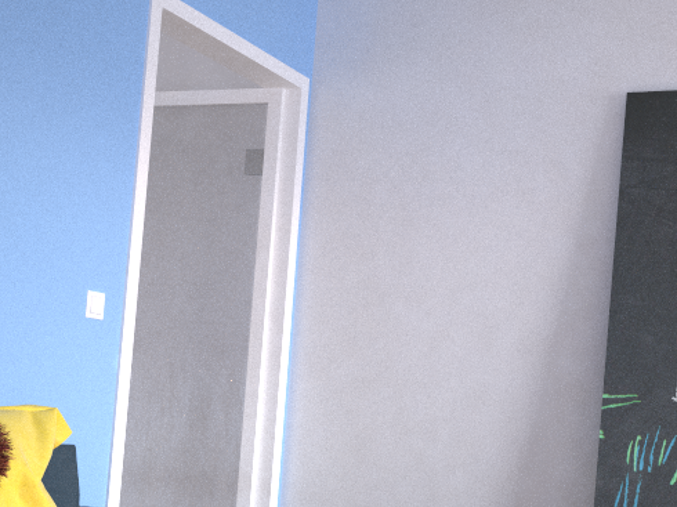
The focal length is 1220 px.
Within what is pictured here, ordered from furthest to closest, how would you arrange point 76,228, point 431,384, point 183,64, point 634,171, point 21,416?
point 183,64
point 431,384
point 634,171
point 76,228
point 21,416

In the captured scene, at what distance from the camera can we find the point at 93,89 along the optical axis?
374cm

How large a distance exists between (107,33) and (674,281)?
1.98 meters

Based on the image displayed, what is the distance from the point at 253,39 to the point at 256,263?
0.85 metres

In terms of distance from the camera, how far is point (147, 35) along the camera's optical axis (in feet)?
13.0

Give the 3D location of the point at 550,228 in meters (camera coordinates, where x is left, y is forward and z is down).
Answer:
(-0.76, 4.37, -0.09)

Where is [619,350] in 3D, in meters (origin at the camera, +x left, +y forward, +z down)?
(-0.95, 4.06, 0.33)

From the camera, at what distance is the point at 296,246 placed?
4798mm

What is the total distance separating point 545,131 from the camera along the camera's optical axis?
175 inches

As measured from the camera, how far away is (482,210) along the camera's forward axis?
14.8ft

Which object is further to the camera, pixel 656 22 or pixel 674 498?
pixel 656 22

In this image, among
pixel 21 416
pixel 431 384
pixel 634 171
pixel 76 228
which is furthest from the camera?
pixel 431 384

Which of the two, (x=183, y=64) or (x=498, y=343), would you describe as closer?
(x=498, y=343)

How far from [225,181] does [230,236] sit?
8.8 inches

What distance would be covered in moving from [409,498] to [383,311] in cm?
71

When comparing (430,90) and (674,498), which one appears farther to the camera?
(430,90)

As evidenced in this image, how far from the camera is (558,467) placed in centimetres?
422

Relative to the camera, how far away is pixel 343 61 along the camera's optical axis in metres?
4.88

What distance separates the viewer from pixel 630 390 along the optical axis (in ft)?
13.2

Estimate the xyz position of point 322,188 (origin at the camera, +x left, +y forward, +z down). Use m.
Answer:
(0.06, 4.83, -0.25)

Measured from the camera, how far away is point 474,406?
4.40 metres

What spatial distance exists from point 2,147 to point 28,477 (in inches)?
50.3

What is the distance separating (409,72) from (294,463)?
1566mm
